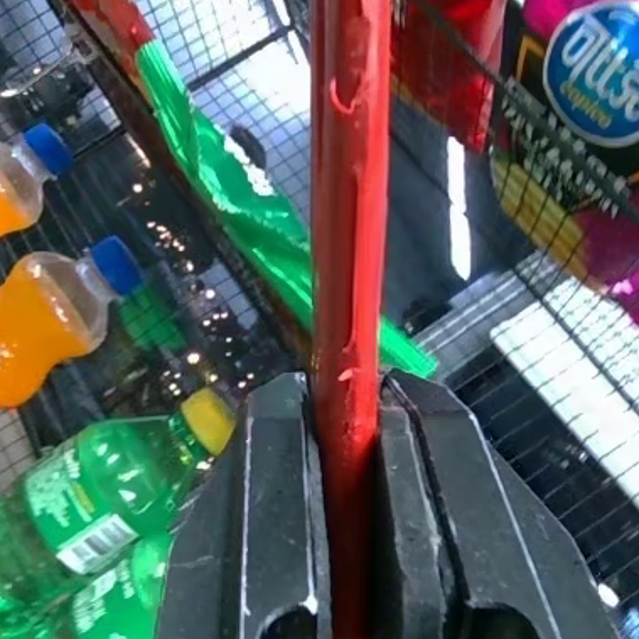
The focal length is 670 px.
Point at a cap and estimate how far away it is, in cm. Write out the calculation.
Location: (209, 417)
Opposite edges: (195, 433), (225, 404)
Apparent size = √((225 − 195)² + (433 − 404)²) = 42 px
Actual size ≈ 1.9 cm
Depth = focal length × actual size / apparent size = 670 × 1.9 / 42 = 30.3 cm
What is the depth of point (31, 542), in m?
0.284
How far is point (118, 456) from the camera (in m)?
0.295
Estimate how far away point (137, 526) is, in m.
0.288
